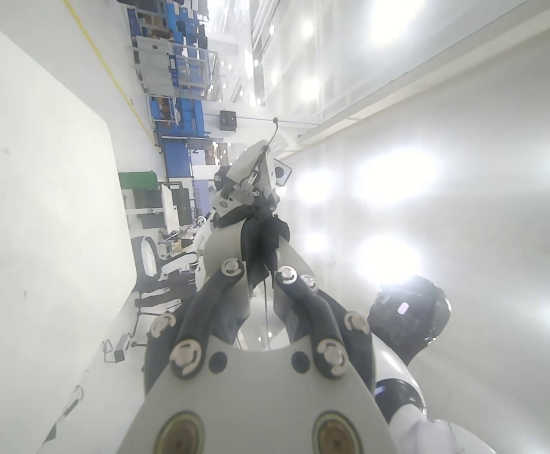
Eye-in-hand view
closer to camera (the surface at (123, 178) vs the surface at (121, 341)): the surface at (121, 341)
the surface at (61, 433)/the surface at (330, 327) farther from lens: the surface at (61, 433)
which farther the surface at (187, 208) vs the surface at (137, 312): the surface at (187, 208)
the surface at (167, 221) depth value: 7.4 ft
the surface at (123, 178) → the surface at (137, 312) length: 5.8 ft
